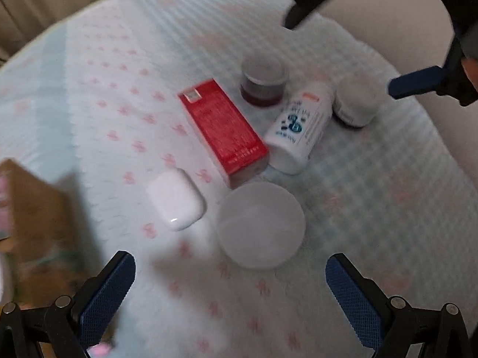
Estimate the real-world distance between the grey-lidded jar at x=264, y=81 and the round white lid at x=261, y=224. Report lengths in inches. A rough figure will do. Straight line: 6 in.
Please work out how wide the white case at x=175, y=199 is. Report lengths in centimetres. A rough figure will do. I'd say 5 cm.
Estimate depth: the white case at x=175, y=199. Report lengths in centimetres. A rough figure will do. It's 21 cm away.
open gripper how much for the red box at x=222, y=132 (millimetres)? Something like 44 mm.
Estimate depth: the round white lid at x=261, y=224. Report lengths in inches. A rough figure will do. About 7 in from the camera.
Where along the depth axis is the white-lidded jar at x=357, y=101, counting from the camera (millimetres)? About 218 mm from the camera.
